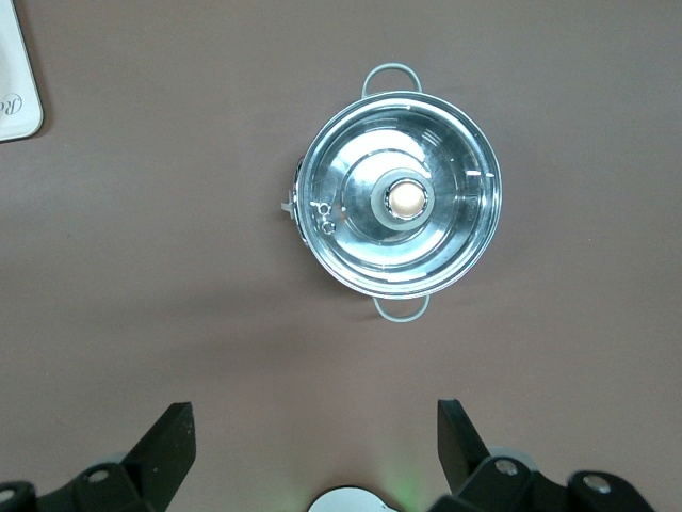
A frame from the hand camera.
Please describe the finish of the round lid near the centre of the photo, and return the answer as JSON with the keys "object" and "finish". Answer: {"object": "round lid", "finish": "shiny and reflective"}
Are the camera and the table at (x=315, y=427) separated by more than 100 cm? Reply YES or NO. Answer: NO.
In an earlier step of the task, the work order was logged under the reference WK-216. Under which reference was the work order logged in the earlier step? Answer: WK-216
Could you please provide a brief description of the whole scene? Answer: A round pot with a shiny lid and two loop handles is seen from above on a plain, brownish-grey surface. Part of a white object with rounded corners is visible at the upper left. Two dark gripper fingers extend into view from the bottom, with part of a white rounded object between them.
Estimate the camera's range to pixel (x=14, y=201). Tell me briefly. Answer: Around 60.7 cm.
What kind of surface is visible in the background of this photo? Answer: A plain, smooth brownish-grey surface.
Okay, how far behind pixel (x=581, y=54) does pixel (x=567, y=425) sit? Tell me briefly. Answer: Something like 8.9 cm.
